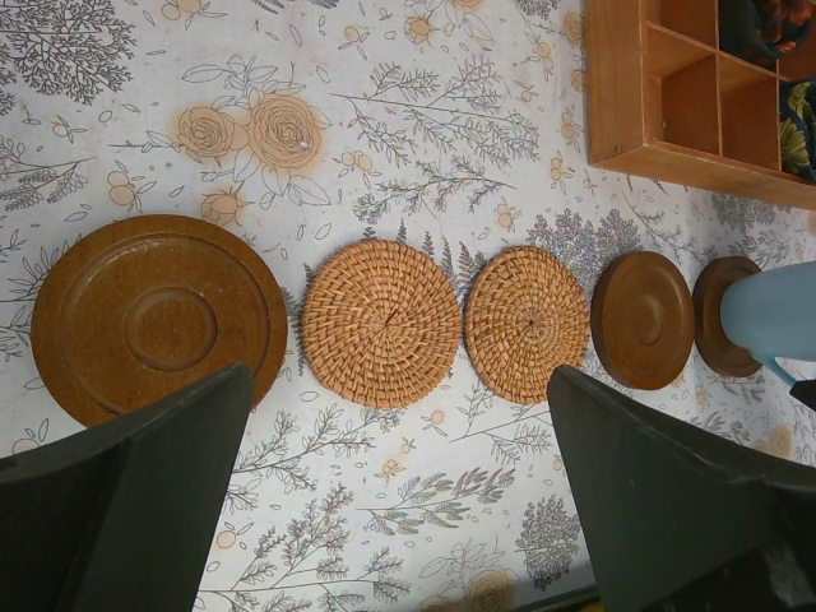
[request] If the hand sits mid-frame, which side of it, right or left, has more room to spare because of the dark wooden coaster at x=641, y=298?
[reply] left
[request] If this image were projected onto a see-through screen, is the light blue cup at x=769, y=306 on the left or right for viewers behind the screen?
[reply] left
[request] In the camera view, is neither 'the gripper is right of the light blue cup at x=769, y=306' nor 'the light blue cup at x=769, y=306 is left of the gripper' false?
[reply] no
